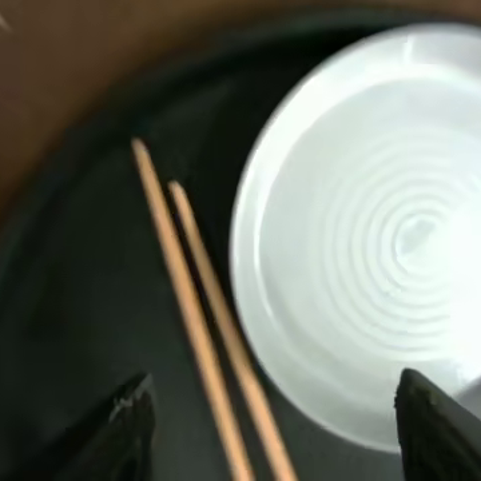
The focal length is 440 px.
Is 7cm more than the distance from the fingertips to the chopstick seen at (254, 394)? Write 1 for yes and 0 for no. 0
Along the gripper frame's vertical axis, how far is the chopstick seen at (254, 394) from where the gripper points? down 7.7cm
